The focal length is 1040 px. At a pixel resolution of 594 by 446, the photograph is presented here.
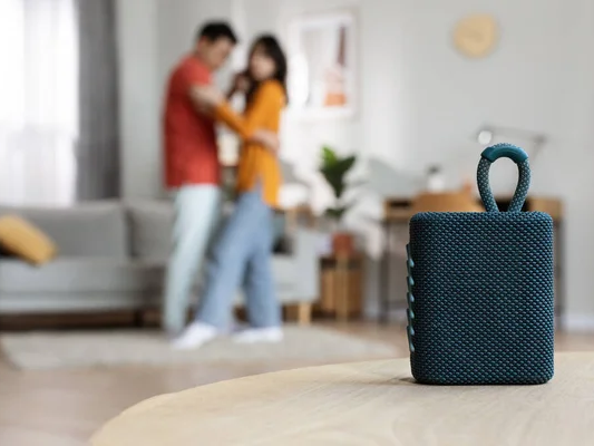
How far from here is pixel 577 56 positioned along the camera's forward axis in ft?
20.1

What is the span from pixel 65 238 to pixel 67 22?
5.33 feet

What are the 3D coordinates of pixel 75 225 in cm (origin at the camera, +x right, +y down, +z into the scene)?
(-136, 2, 640)

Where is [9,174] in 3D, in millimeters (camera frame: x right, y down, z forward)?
(-1879, -317, 6805)

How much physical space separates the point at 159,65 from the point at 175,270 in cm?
324

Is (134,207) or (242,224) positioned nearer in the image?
(242,224)

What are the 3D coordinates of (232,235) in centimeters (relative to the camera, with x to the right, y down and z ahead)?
(-29, 6, 468)

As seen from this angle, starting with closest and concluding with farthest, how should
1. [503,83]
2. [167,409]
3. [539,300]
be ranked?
[167,409] → [539,300] → [503,83]

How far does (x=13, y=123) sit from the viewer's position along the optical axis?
22.2ft

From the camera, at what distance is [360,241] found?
7.00m

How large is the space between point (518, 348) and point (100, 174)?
21.8 feet

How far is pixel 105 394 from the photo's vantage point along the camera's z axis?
10.6 ft

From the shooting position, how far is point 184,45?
7599 millimetres

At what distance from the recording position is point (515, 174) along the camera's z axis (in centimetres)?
639

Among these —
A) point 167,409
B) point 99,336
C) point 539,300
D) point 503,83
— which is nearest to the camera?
point 167,409

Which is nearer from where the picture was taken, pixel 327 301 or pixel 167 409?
pixel 167 409

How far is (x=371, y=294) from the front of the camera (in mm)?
6926

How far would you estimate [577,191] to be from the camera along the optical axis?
6.07 meters

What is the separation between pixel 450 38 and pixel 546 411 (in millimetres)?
6109

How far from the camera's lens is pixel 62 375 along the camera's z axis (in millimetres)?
3751

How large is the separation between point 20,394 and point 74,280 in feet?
7.94

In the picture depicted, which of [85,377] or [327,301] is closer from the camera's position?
[85,377]

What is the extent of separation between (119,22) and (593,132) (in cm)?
343
